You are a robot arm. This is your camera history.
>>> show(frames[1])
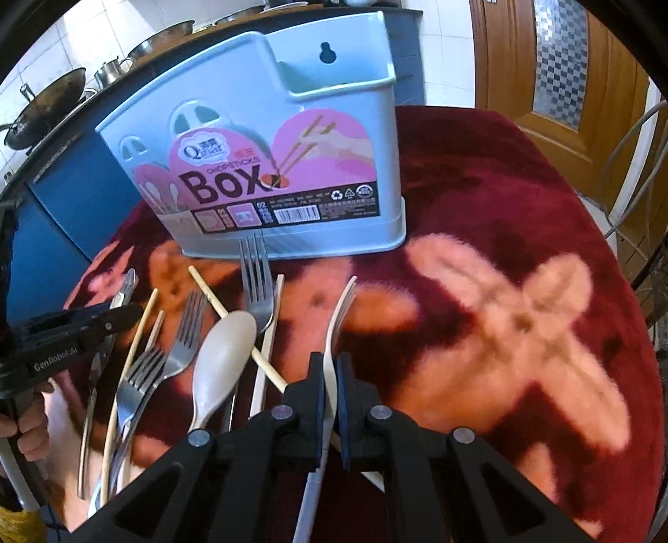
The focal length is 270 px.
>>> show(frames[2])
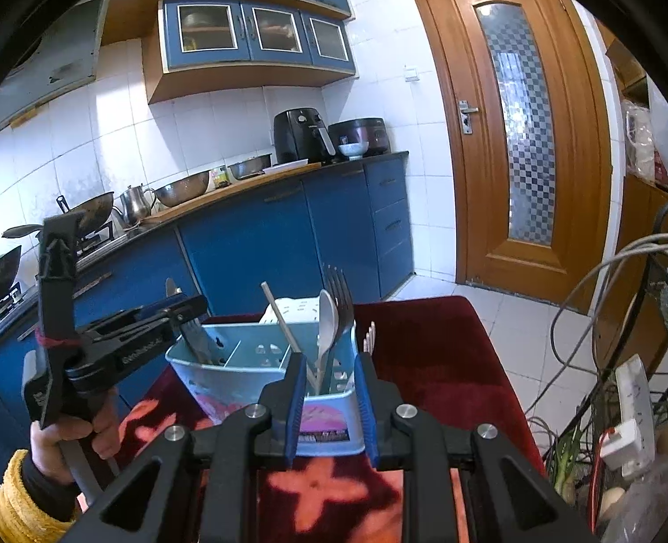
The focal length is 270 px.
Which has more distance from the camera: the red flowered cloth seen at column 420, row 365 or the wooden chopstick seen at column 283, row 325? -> the red flowered cloth
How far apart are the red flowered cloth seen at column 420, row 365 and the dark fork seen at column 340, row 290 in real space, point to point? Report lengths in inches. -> about 8.1 inches
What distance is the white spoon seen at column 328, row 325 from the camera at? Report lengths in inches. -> about 8.9 inches
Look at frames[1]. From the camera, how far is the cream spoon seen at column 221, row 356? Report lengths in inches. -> about 4.6 inches
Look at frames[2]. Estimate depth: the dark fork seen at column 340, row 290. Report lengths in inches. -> about 8.6 inches
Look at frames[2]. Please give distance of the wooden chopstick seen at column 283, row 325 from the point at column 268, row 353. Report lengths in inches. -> about 1.8 inches
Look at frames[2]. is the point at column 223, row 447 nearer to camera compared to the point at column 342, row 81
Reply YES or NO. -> YES
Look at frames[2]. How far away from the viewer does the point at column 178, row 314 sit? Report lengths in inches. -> about 7.4 inches
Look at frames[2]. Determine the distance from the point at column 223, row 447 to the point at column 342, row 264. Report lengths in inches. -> about 43.8 inches
